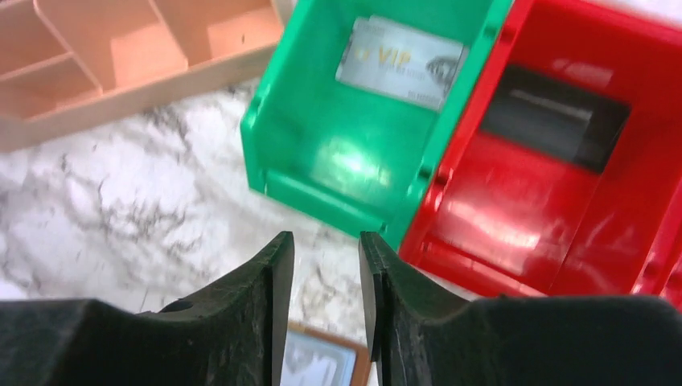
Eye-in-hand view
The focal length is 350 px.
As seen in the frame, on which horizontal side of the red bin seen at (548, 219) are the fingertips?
left
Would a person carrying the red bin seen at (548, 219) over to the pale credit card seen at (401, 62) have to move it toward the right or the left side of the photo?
left
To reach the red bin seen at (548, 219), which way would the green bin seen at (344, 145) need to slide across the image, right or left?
right
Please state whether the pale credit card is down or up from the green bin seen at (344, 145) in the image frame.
up
